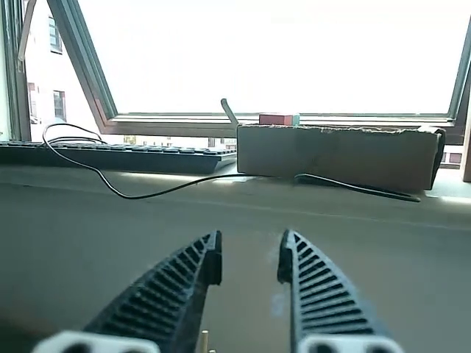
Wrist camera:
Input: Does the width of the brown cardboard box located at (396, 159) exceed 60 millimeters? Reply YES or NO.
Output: NO
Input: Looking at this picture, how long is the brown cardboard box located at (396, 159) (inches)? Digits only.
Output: 6.9
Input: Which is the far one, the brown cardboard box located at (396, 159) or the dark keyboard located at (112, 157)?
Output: dark keyboard
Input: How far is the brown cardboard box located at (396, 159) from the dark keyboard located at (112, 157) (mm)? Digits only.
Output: 294
